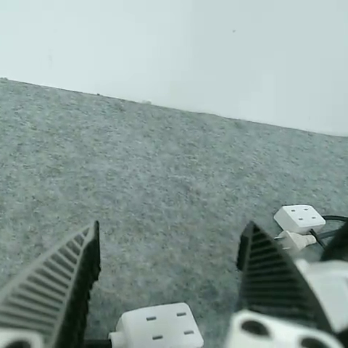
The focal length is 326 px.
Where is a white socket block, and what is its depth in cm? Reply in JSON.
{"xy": [154, 327], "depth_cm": 19.9}
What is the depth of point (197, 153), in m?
0.414
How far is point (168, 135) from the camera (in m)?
0.428
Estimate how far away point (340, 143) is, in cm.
58.3
